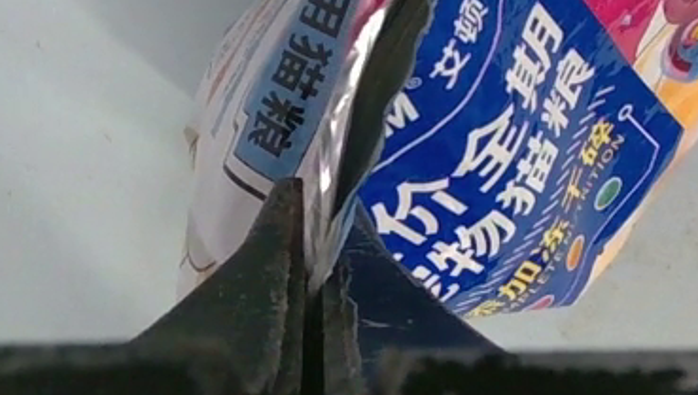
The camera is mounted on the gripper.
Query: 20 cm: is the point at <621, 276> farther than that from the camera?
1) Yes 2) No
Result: 1
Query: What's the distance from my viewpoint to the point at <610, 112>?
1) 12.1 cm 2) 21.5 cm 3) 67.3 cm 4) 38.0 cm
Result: 2
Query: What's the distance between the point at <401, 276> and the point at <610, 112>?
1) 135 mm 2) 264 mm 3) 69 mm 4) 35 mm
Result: 1
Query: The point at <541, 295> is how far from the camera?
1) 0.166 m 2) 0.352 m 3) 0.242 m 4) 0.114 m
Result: 3
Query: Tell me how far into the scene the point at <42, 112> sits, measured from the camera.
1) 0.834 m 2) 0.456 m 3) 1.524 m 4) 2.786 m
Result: 2
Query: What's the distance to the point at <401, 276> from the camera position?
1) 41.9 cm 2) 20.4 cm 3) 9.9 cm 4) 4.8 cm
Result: 3
